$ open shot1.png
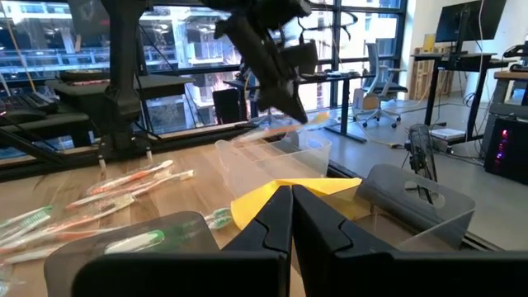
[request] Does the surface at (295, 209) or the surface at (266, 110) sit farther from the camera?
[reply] surface at (266, 110)
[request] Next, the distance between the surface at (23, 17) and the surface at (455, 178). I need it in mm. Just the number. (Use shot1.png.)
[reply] 4512
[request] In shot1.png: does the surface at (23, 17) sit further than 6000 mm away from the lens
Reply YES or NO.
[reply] NO.
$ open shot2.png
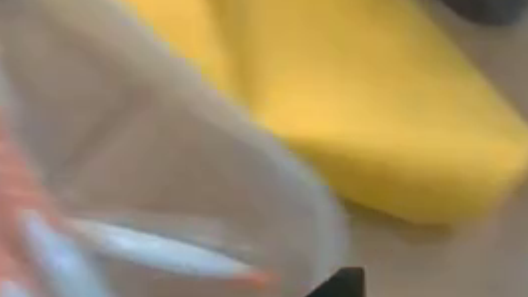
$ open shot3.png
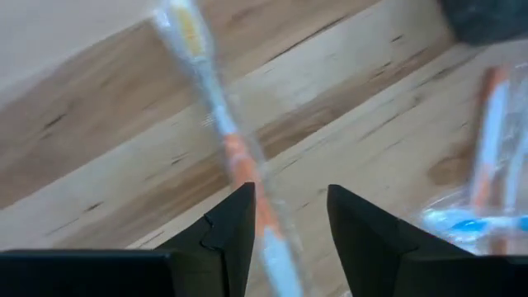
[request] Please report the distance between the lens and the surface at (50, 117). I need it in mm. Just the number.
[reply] 118
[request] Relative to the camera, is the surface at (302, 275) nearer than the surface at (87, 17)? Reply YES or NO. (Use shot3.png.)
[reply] NO.
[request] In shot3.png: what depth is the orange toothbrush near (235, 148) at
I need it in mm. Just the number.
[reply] 138
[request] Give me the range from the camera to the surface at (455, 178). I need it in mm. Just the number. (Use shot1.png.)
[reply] 2369
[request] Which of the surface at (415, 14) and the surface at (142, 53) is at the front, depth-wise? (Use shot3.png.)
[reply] surface at (142, 53)
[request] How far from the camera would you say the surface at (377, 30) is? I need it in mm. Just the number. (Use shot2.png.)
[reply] 262
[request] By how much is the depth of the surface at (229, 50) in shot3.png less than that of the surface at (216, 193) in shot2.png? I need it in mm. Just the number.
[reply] 116
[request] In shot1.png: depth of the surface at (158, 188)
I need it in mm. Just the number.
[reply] 525
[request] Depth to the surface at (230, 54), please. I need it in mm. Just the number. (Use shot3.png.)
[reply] 132
